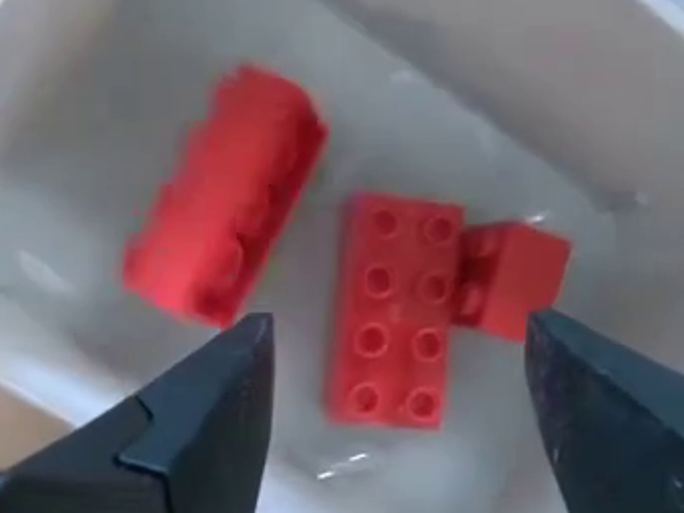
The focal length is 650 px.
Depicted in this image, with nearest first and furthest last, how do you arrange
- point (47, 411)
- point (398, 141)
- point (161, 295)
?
point (161, 295), point (47, 411), point (398, 141)

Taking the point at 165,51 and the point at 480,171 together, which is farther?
the point at 480,171

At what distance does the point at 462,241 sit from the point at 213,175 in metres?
0.08

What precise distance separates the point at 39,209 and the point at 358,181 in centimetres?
9.5

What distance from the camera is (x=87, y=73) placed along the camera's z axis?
0.623ft

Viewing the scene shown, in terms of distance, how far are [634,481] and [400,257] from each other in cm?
11.7

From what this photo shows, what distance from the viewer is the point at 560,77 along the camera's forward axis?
0.18 m

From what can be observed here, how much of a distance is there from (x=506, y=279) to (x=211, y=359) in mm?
114

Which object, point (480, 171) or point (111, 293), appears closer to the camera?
point (111, 293)

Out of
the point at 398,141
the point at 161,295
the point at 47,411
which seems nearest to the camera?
the point at 161,295

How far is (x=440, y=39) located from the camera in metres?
0.19

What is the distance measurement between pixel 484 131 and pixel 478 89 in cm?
1.5

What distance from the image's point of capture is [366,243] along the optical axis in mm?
185

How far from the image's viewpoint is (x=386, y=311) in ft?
0.61

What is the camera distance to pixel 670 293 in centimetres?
20.5

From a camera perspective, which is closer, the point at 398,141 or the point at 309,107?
the point at 309,107

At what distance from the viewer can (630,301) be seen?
218 millimetres

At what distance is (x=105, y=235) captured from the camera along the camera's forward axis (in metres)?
0.19

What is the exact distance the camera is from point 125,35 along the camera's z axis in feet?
0.63

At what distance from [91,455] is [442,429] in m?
0.16

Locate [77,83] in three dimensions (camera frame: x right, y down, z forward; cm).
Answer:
(-7.8, -5.1, 18.9)

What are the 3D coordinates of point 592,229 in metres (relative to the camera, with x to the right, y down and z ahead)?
(0.086, -0.009, 0.222)

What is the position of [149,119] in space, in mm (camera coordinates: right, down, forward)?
(-58, -41, 194)
